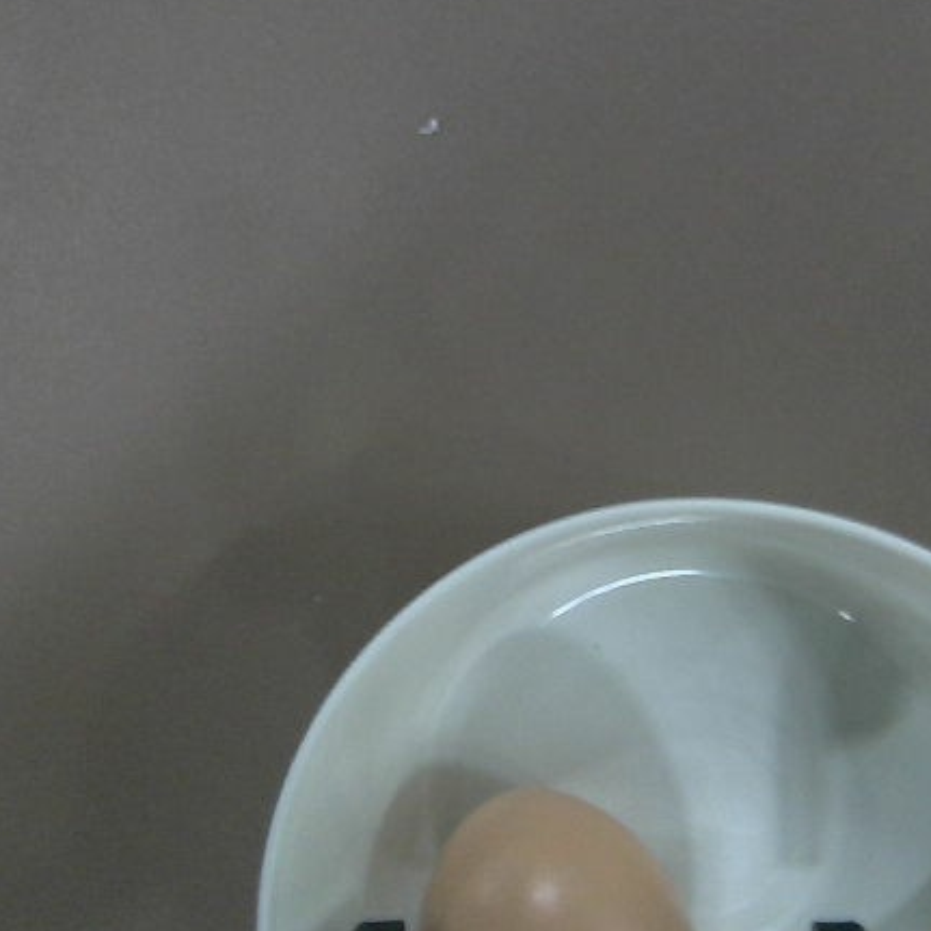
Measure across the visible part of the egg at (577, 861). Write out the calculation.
Actual span ≈ 3.5 cm
Edges: (437, 861), (659, 861)
Span in pixels = 659 - 437 = 222 px
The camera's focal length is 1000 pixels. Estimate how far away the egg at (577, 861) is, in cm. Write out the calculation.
Distance from the camera = focal length · actual span / span in pixels = 1000 · 3.5 / 222 = 15.8 cm
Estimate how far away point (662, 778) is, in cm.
16.5
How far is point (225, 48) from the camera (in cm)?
17.7
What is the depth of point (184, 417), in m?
0.18
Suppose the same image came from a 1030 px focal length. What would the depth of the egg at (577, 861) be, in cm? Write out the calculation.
Distance from the camera = focal length · actual span / span in pixels = 1030 · 3.5 / 222 = 16.2 cm
